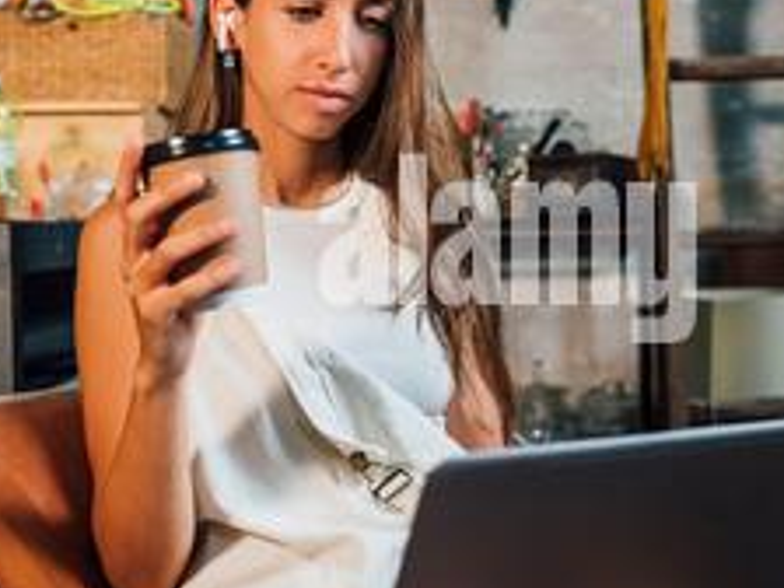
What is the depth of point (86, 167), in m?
2.61
